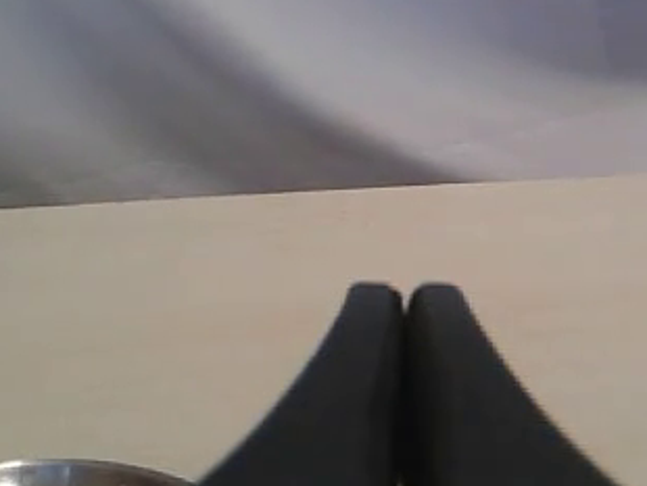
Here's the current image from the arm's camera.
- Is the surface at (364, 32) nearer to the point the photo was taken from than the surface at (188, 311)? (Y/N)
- N
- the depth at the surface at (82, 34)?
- 111.2cm
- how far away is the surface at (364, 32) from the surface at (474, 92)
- 14.9cm
